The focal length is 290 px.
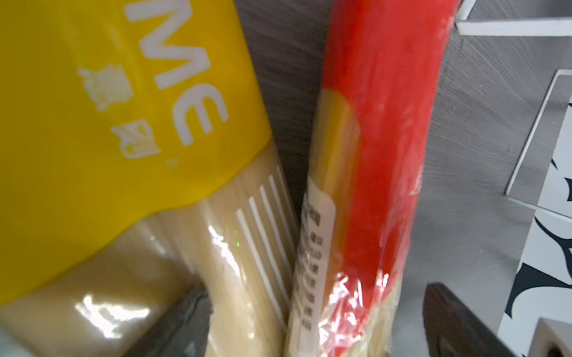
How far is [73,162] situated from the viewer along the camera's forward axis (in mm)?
71

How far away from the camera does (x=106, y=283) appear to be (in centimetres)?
8.3

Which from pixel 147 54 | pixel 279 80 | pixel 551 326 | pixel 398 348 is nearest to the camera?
pixel 147 54

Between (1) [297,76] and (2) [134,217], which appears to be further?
(1) [297,76]

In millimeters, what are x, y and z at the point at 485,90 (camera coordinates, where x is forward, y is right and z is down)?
(243, 184, -76)

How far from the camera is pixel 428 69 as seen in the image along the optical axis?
0.077m

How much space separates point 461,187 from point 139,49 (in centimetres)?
29.0

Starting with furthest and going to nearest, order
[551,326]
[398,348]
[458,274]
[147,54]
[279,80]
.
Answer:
[458,274]
[398,348]
[551,326]
[279,80]
[147,54]

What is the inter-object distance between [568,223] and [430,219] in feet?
1.718

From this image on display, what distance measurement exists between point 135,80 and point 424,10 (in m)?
0.074

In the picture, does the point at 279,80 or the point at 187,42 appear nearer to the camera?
the point at 187,42

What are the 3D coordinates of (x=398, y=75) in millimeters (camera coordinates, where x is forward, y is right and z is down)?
(75, 32, -27)

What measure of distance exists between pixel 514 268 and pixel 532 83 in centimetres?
36.1

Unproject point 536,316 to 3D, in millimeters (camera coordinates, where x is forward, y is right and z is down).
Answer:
(585, 513, 262)

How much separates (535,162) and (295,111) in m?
0.502

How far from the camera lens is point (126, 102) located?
69 mm

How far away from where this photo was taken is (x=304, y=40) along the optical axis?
11.7 cm

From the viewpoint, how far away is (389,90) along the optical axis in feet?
0.250

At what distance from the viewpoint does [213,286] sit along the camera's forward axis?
99 millimetres

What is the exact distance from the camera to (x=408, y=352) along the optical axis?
295 mm

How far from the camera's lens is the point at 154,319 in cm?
9.4

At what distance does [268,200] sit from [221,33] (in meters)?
0.054

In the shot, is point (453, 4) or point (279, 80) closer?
point (453, 4)
